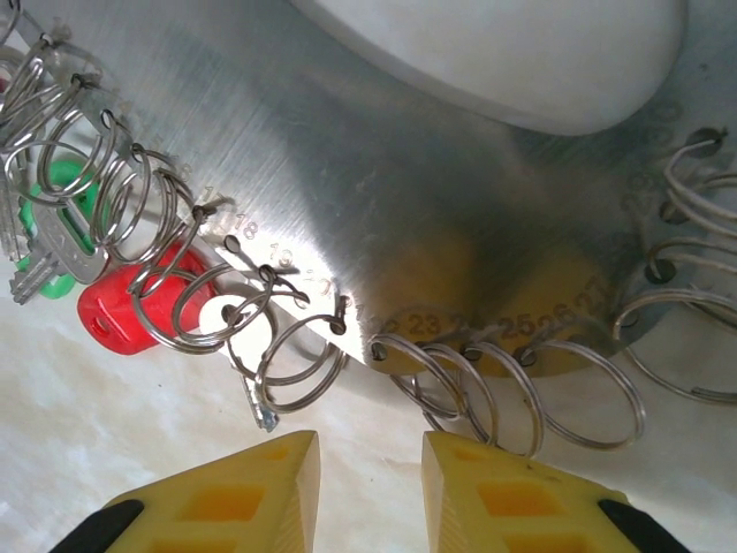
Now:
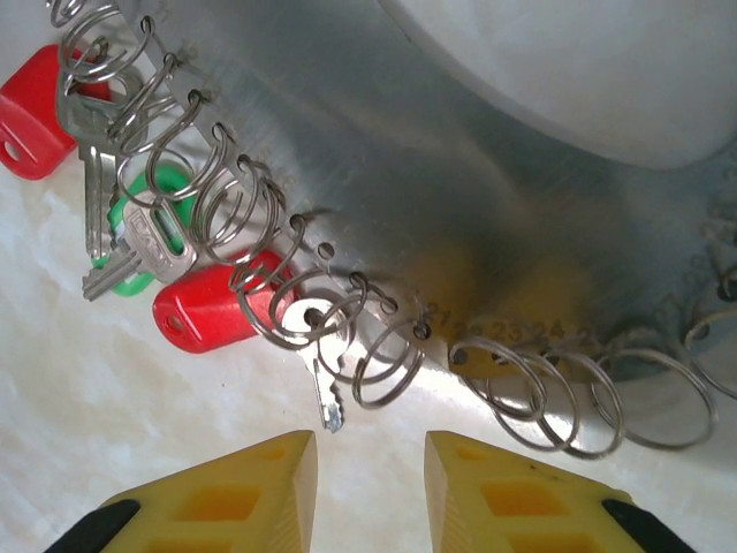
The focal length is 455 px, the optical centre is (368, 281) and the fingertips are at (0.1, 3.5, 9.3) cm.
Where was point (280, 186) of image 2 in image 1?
[178, 175]
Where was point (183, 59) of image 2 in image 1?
[59, 39]
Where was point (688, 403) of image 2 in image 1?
[618, 399]
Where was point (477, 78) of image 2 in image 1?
[364, 40]
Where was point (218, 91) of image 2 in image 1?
[100, 73]
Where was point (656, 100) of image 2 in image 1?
[563, 52]
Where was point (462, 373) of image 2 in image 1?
[385, 370]
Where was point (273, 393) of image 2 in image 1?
[207, 393]
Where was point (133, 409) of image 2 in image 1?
[81, 411]
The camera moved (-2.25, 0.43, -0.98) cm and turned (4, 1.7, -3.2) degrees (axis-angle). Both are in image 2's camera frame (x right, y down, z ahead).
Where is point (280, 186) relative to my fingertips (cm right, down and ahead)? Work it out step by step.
In image 1: (178, 175)
Lens distortion: small
With the camera's turn undone = (178, 175) rotated by (-4, -1.7, 3.2) degrees = (170, 196)
Parallax in x = 170 - 280 = -110 px
Pixels from centre = 170 - 368 = -198 px
Depth = (focal length × move right - pixels from centre × move ahead) / parallax = (455 × (-2.25) - (-198) × (-0.98)) / (-110) = (-1023.75 - 194.04) / (-110) = -1217.79 / (-110) = 11.1 cm
Right of the camera = (x - centre x) × depth / focal length = (280 - 368) × 11.1 / 455 = -2.1 cm
Down from the camera = (y - centre y) × depth / focal length = (186 - 281) × 11.1 / 455 = -2.3 cm
From the fingertips = (right, down, depth) - fingertips = (-2.1, -2.3, 11.1) - (0.1, 3.5, 9.3) = (-2.2, -5.8, 1.8) cm
Is that point where the fingertips would close? no
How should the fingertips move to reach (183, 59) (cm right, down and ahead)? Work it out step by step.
In image 1: (59, 39)
Lens distortion: small
With the camera's turn undone = (59, 39) rotated by (-4, -1.7, 3.2) degrees = (63, 57)
Parallax in x = 63 - 183 = -120 px
Pixels from centre = 63 - 368 = -305 px
Depth = (focal length × move right - pixels from centre × move ahead) / parallax = (455 × (-2.25) - (-305) × (-0.98)) / (-120) = (-1023.75 - 298.9) / (-120) = -1322.65 / (-120) = 11.0 cm
Right of the camera = (x - centre x) × depth / focal length = (183 - 368) × 11.0 / 455 = -4.5 cm
Down from the camera = (y - centre y) × depth / focal length = (59 - 281) × 11.0 / 455 = -5.4 cm
From the fingertips = (right, down, depth) - fingertips = (-4.5, -5.4, 11.0) - (0.1, 3.5, 9.3) = (-4.6, -8.9, 1.7) cm
Is that point where the fingertips would close? no
